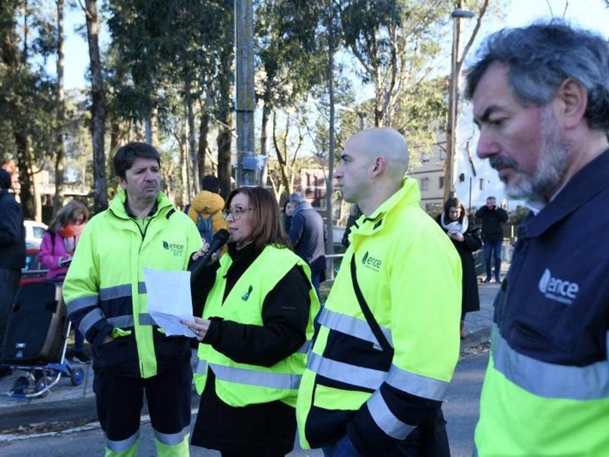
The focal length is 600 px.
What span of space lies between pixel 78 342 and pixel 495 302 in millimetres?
5834

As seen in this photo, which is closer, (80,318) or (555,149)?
(555,149)

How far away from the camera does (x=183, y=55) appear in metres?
18.0

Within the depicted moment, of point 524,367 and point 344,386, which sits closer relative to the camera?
point 524,367

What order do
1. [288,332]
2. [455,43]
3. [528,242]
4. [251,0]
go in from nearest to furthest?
[528,242], [288,332], [251,0], [455,43]

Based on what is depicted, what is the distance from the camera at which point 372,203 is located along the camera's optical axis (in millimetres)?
2404

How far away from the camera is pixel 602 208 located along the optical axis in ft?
3.97

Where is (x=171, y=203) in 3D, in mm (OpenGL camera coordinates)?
(-768, 141, -3483)

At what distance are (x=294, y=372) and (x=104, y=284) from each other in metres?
1.17

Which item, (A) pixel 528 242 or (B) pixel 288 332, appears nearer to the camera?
(A) pixel 528 242

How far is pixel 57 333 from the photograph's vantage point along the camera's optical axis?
17.9 ft

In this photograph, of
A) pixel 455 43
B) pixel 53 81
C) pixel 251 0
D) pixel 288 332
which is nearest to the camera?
pixel 288 332

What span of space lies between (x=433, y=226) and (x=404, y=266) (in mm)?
247

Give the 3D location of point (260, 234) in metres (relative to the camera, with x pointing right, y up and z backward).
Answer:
(-0.22, -0.03, -3.06)

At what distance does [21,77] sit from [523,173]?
27622mm

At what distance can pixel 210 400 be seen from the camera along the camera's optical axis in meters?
2.87

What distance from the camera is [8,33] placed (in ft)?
83.0

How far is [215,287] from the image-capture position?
10.4 feet

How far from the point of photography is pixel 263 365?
9.07 feet

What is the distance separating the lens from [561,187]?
1.33 metres

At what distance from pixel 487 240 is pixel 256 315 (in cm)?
1117

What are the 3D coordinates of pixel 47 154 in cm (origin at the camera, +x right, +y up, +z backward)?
(-1201, 343, -2818)

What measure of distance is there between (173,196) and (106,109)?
22.3 metres
